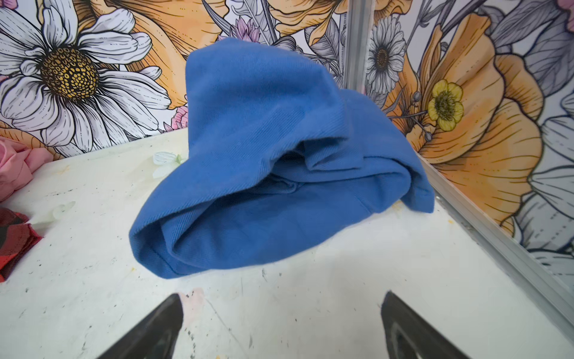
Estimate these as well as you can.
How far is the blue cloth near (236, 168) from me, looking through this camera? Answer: ~0.142 m.
